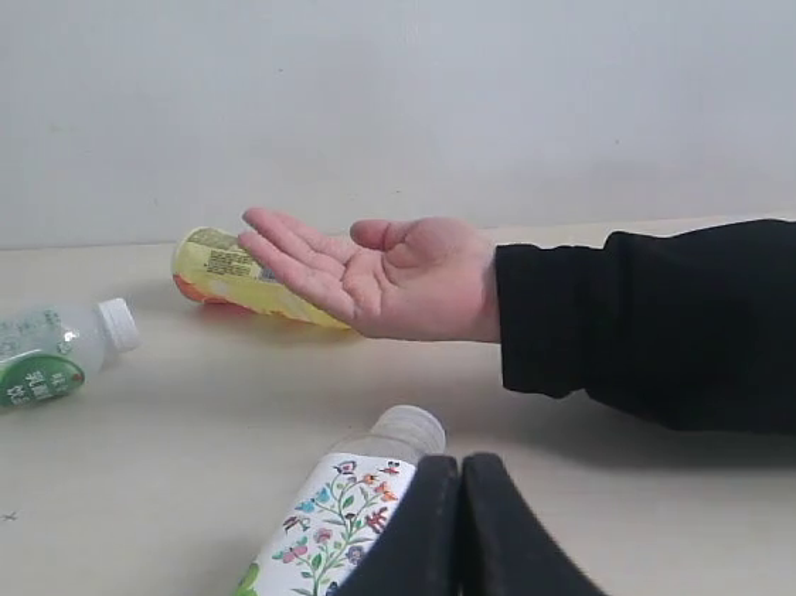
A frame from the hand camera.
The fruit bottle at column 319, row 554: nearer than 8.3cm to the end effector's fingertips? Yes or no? No.
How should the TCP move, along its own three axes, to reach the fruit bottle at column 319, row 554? Left by 5.2cm; down by 11.2cm; forward by 12.5cm.
